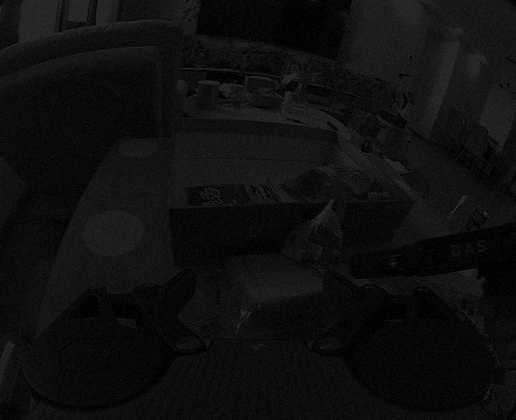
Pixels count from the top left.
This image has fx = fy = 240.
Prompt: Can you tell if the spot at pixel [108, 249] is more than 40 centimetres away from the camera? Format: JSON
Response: {"estimate": false}

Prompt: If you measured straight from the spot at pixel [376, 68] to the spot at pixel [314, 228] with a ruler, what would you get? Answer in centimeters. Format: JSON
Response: {"estimate_cm": 324.9}

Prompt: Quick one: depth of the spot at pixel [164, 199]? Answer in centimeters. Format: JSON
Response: {"estimate_cm": 27.3}

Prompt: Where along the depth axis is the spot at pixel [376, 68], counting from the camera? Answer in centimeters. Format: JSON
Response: {"estimate_cm": 238.4}

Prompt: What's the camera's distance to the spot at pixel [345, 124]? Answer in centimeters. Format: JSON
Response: {"estimate_cm": 242.0}

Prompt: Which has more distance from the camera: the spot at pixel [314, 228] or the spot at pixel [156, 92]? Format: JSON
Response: {"estimate": "spot at pixel [156, 92]"}

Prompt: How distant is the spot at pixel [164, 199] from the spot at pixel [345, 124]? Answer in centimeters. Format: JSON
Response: {"estimate_cm": 261.1}

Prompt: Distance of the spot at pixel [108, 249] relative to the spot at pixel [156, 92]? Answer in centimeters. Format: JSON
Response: {"estimate_cm": 35.8}

